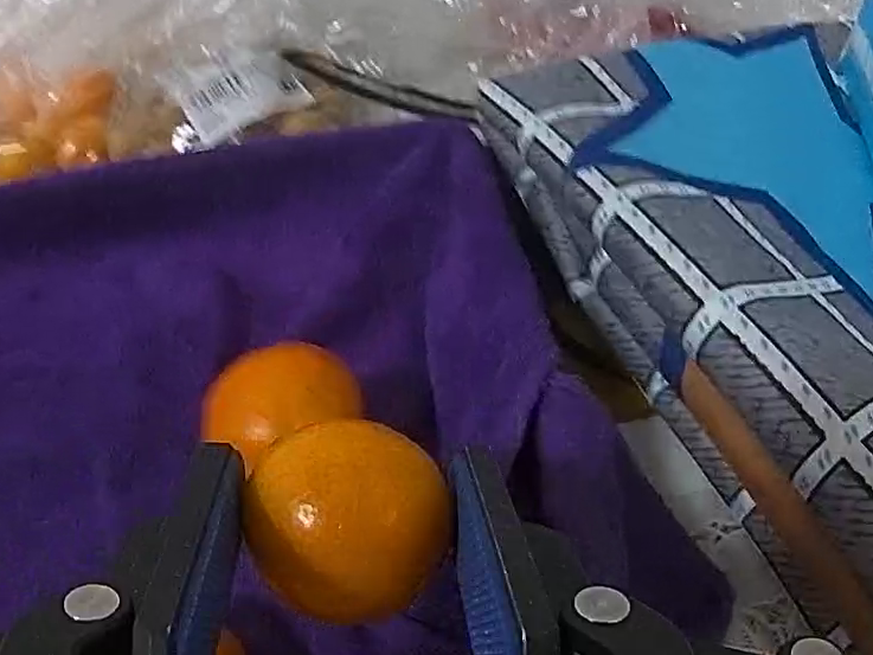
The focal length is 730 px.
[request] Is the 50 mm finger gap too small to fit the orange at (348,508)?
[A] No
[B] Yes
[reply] [A] No
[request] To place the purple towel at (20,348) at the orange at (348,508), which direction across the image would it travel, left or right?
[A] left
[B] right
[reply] [B] right
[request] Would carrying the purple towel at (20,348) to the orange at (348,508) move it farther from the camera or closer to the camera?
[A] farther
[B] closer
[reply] [B] closer
